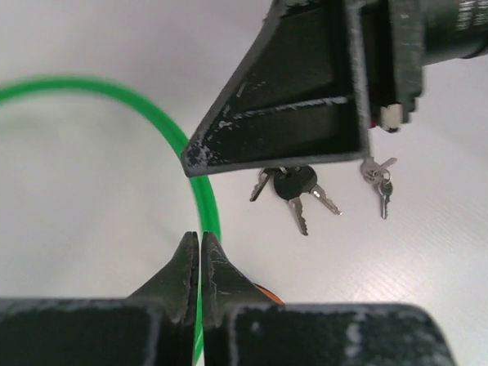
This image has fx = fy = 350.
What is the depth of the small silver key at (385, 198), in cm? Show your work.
Physical size ≈ 3.3 cm
Opposite edges: (385, 179), (385, 219)
Size in pixels = 219 - 179 = 40 px
Distance from the camera = focal length * physical size / size in pixels = 350 * 3.3 / 40 = 28.9 cm
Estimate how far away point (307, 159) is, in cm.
14.5
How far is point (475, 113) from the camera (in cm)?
30.4
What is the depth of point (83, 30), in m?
0.311
